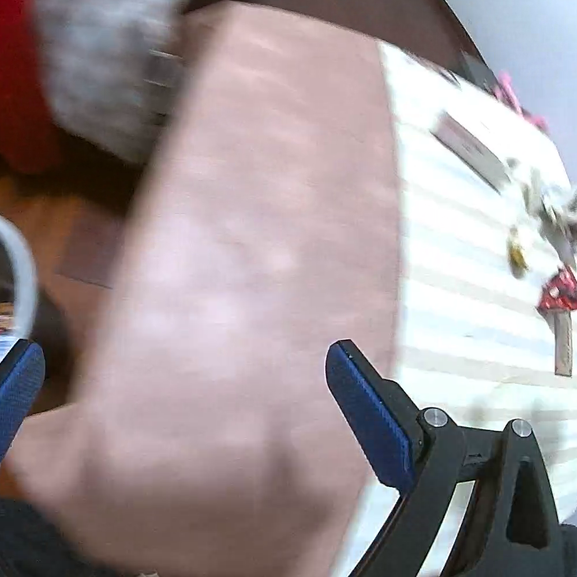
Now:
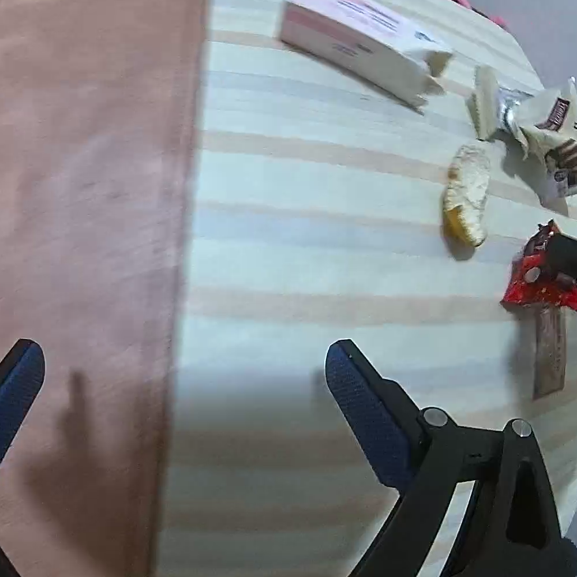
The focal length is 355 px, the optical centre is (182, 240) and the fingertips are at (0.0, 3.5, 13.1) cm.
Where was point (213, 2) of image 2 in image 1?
[392, 93]
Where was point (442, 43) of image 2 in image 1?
[515, 152]
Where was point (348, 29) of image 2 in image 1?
[474, 138]
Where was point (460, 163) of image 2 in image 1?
[517, 225]
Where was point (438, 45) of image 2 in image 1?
[514, 154]
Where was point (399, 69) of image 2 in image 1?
[494, 166]
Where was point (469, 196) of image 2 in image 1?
[522, 243]
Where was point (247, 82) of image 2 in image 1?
[420, 157]
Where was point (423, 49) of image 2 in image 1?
[507, 156]
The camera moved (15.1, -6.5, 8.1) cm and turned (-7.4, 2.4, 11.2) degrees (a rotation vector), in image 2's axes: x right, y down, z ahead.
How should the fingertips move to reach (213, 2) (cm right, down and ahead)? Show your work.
In image 1: (392, 93)
Lens distortion: too large to triangulate
Estimated depth: about 20.9 cm
Right of the camera: about 2.1 cm
Down from the camera: about -16.9 cm
From the fingertips = (right, down, depth) - fingertips = (2.1, -16.9, 20.9) - (0.0, 3.5, 13.1) = (2.1, -20.4, 7.8) cm
Between the fingers? no
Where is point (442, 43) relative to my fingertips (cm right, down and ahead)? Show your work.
In image 1: (515, 152)
Lens distortion: too large to triangulate
Estimated depth: about 15.6 cm
Right of the camera: about 16.8 cm
Down from the camera: about -12.8 cm
From the fingertips = (right, down, depth) - fingertips = (16.8, -12.8, 15.6) - (0.0, 3.5, 13.1) = (16.8, -16.3, 2.5) cm
Between the fingers? no
